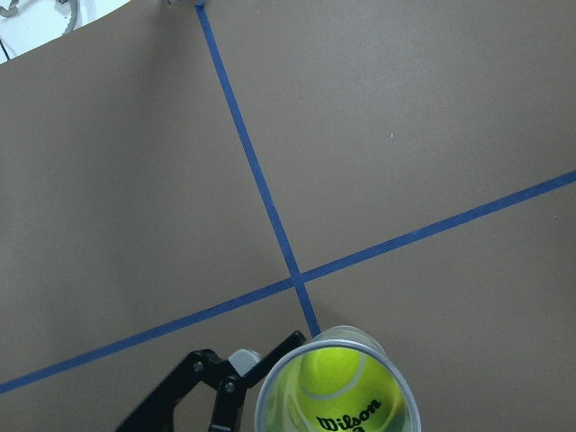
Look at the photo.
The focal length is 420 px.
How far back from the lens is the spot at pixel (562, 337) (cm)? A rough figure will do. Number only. 37
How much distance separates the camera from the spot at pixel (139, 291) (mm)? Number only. 448
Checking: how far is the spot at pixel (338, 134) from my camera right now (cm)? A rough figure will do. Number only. 45
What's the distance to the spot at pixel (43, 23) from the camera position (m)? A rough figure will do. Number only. 0.67
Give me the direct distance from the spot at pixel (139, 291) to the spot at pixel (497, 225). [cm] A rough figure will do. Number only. 37
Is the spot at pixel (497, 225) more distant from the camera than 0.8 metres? no
